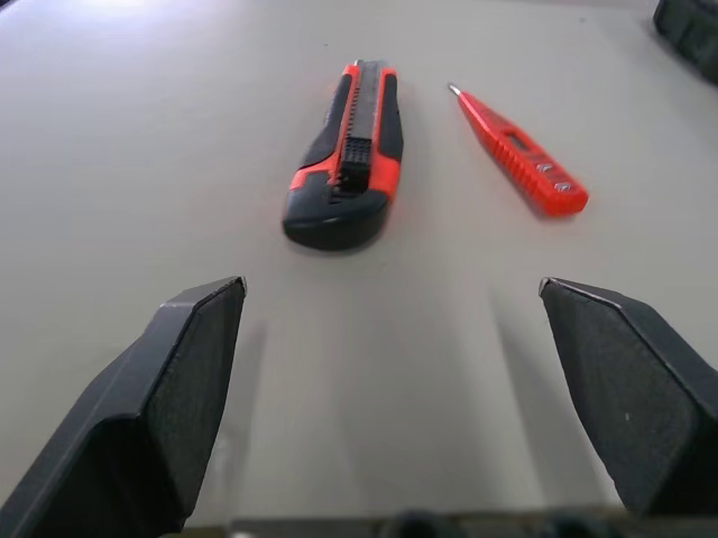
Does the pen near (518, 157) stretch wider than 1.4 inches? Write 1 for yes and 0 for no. 0
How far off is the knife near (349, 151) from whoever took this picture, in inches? 6.6
